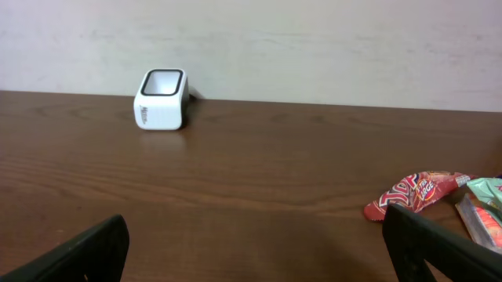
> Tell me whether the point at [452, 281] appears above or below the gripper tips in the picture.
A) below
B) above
A
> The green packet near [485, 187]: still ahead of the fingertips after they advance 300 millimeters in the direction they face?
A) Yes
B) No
B
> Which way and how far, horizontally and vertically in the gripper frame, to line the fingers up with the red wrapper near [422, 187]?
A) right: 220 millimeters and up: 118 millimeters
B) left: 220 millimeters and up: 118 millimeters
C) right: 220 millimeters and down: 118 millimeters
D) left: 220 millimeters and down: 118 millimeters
C
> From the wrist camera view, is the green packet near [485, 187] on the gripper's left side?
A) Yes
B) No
B
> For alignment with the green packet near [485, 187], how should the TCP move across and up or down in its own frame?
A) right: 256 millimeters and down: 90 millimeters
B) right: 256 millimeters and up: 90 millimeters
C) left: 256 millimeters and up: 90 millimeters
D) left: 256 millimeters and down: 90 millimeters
A
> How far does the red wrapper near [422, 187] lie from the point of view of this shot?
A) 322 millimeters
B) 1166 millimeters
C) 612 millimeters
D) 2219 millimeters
A
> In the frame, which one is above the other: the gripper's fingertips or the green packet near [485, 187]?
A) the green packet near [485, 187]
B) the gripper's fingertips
A
